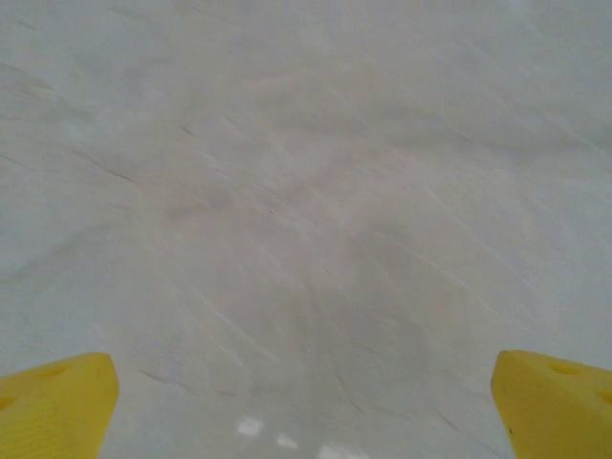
(1) How much distance separates the camera from the point at column 427, row 103? Reply in plain English.
Solution: Depth: 0.166 m.
(2) Less than 0.09 m from the camera: is that where the point at column 222, row 250 is? Reply YES or NO.
Solution: NO
(3) In the actual world, the point at column 358, row 182 is how far from the point at column 552, row 381? Reply in plain English.
Solution: Close to 0.113 m.
(4) If I'm looking through this camera, how far away is the point at column 358, row 182? Reply in plain English.
Solution: 0.170 m from the camera.
(5) If you stretched a string from the point at column 281, row 324 straight to the point at column 23, row 332, how long would it be? Reply in plain English.
Solution: Just about 0.146 m.
